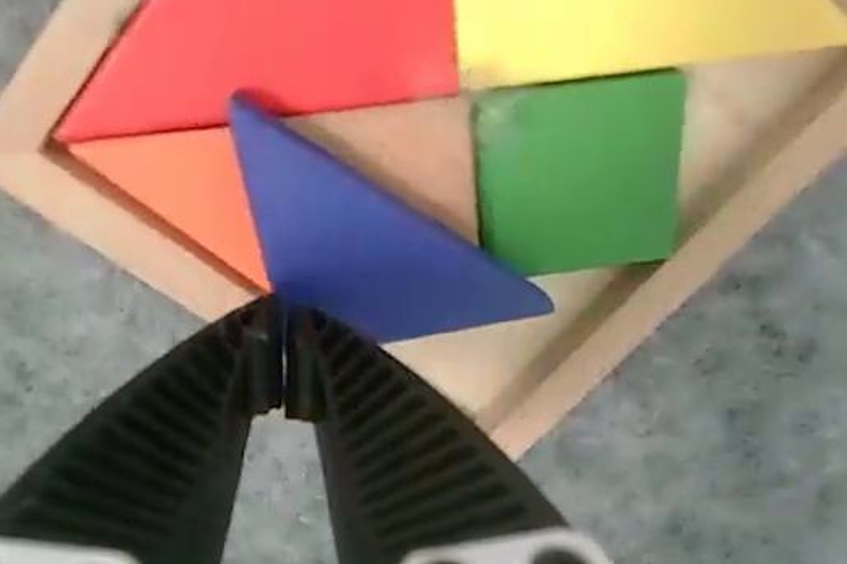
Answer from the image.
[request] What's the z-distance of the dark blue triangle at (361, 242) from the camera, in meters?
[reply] 0.129m.
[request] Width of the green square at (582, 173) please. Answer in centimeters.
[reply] 3.6cm.
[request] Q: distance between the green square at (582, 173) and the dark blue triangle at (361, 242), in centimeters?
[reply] 4.2cm.
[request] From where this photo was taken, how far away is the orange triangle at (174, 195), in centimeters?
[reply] 13.0cm.
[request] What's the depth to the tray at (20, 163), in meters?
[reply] 0.127m.
